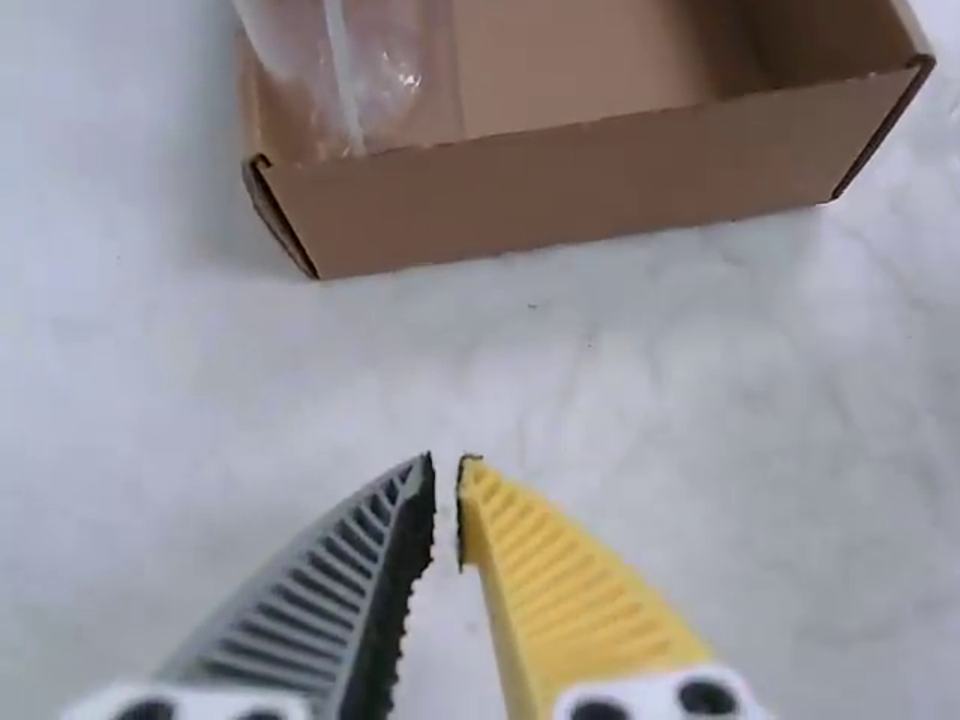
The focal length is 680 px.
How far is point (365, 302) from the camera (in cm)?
18.7
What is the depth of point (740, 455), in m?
0.168
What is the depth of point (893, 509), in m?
0.164
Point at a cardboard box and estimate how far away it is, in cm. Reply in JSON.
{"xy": [570, 194], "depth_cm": 16.8}
